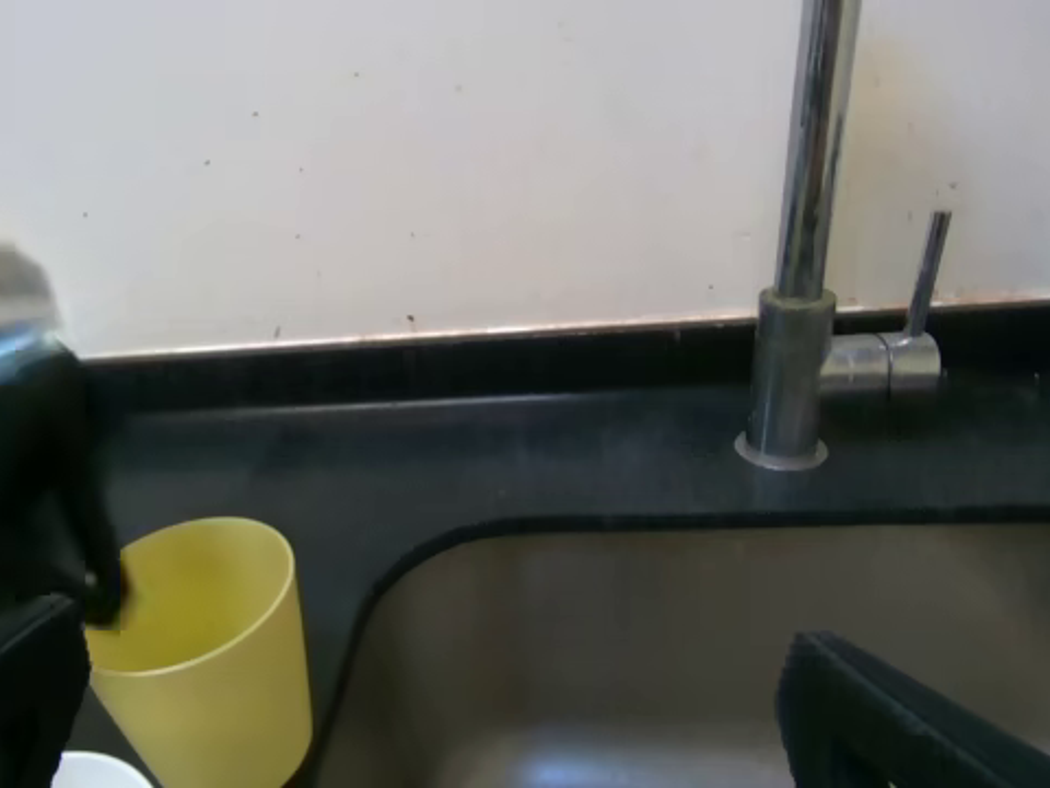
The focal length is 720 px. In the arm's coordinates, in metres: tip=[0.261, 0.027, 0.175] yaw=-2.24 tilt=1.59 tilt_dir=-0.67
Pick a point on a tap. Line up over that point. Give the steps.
Tap: at (810, 241)
Spot straight below the gripper: below the image
Error right in the image ≈ 0.176 m
Error up in the image ≈ 0.277 m
Image right, in the arm's axes = (cos(yaw), sin(yaw)) = (cos(-2.24), sin(-2.24)) = (-0.620, -0.784)
Image up, in the arm's axes = (-sin(yaw), cos(yaw)) = (0.784, -0.620)
Move = error right × image right + error up × image up = 0.176 × (-0.620, -0.784) + 0.277 × (0.784, -0.620) = (0.108, -0.310) m
Goal = tip + move = (0.261, 0.027) + (0.108, -0.310) = (0.369, -0.283) m
Length of the move = √(0.108² + (-0.310)²) = 0.328 m
Already lined up (within 0.02 m)? 0.328 ≥ 0.02, so no
